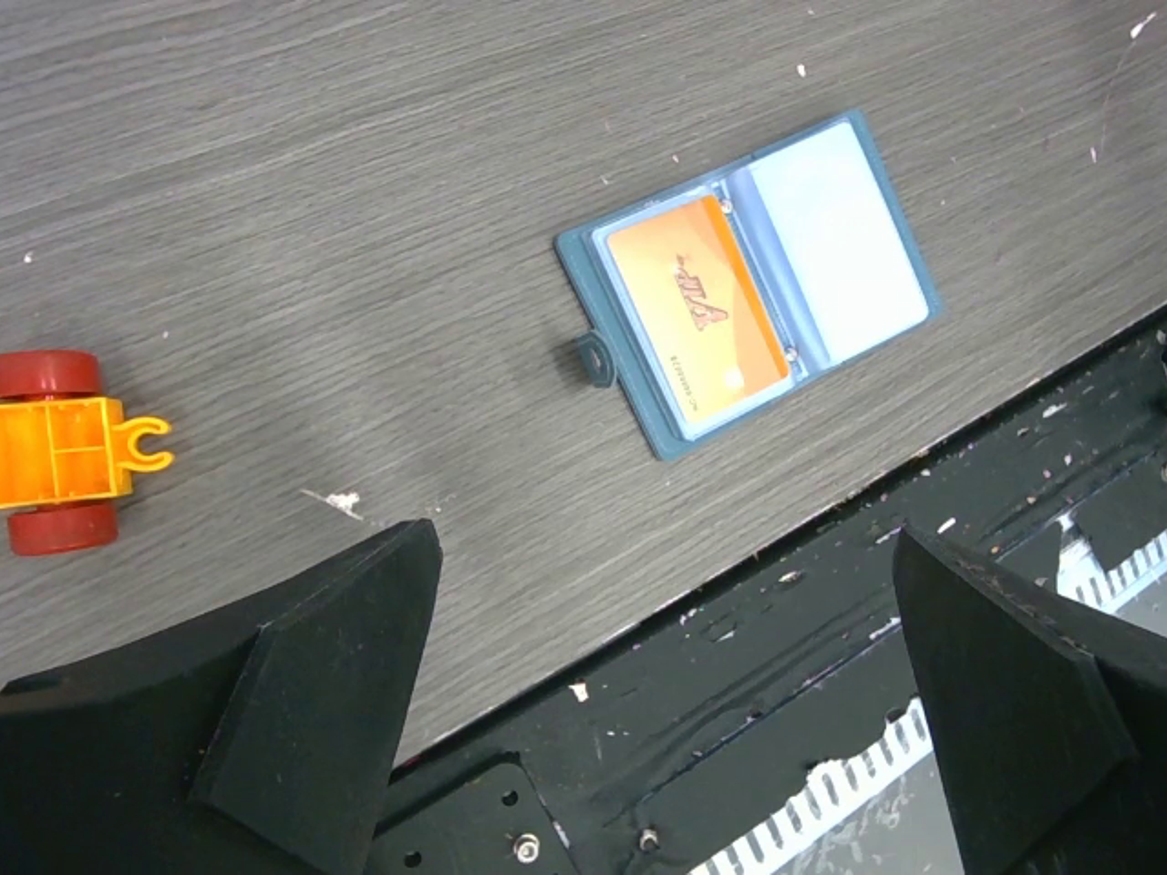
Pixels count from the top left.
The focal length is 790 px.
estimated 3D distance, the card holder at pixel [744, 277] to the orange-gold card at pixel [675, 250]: 3.3 cm
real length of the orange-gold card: 8.4 cm
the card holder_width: 9.9 cm
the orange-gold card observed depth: 32.9 cm
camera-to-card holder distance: 34.0 cm
